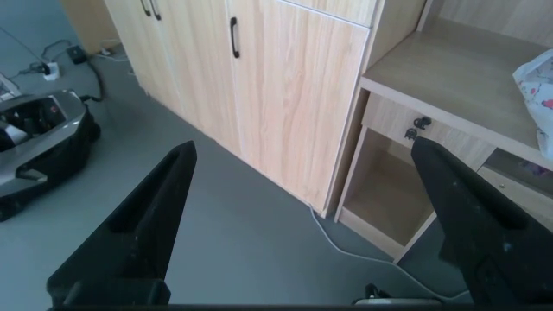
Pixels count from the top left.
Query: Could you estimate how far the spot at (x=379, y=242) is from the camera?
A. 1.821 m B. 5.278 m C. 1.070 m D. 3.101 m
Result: C.
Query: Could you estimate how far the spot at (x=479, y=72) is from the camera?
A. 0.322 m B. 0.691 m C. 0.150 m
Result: B.
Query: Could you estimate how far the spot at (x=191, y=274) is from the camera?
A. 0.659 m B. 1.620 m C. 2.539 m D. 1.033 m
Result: D.
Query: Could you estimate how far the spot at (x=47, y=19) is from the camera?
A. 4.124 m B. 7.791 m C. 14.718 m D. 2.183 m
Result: D.
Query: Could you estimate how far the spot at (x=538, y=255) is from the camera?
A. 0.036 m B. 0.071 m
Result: B.
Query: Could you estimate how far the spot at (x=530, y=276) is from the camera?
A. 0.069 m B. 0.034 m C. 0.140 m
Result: A.
